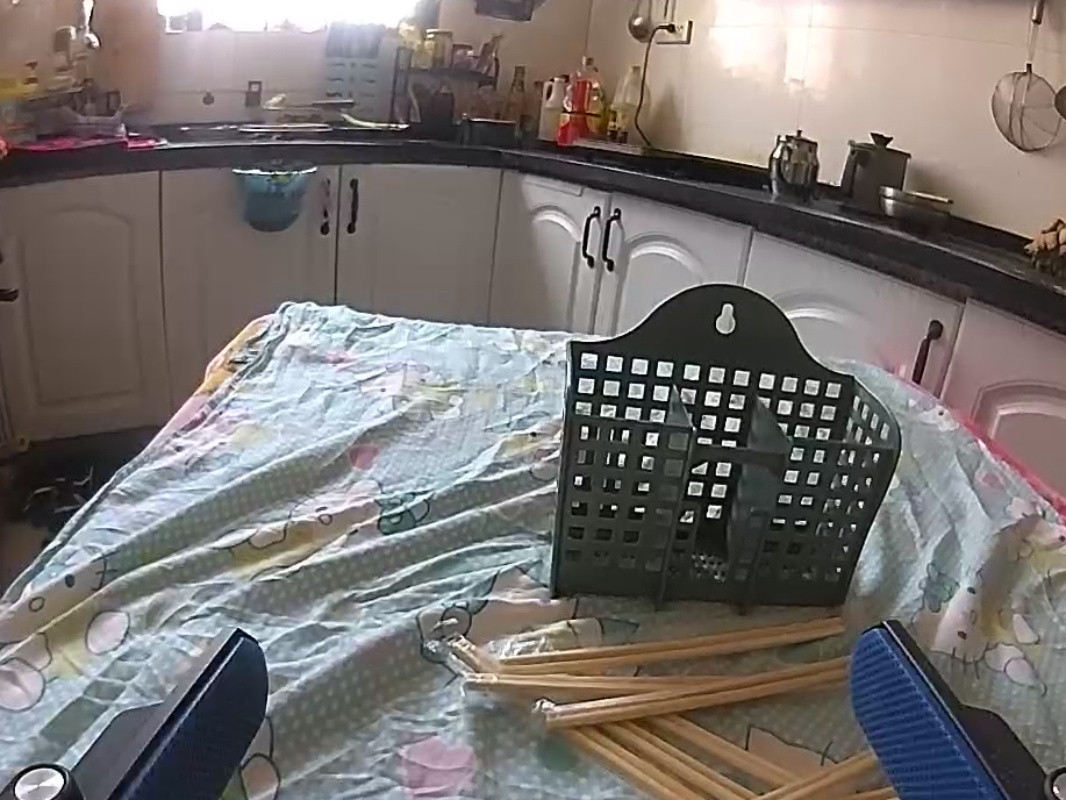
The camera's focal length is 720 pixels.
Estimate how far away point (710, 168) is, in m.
1.38
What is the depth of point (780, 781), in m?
0.27
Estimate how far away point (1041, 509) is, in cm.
51.0
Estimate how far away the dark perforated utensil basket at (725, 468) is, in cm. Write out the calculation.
True size ≈ 17.4 cm
Opposite edges: (718, 600), (743, 288)
Size in pixels = sqrt((743 - 718)^2 + (600 - 288)^2) = 313 px
Depth = focal length * true size / size in pixels = 720 * 17.4 / 313 = 40.0 cm
